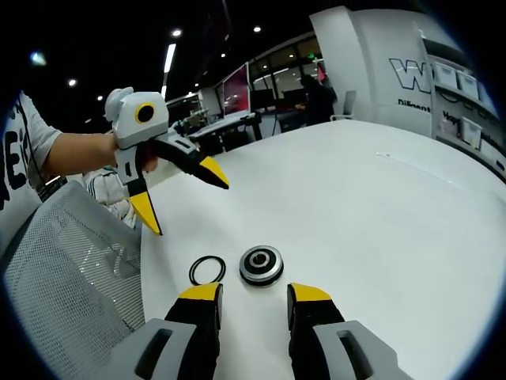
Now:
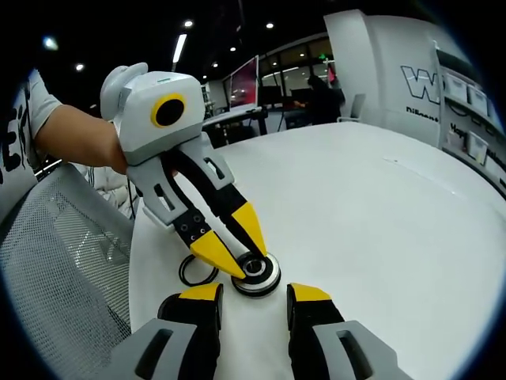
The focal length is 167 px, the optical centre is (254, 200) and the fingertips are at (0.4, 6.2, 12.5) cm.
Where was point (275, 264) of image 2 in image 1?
[278, 257]
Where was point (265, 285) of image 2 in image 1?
[269, 274]
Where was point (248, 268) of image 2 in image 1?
[254, 260]
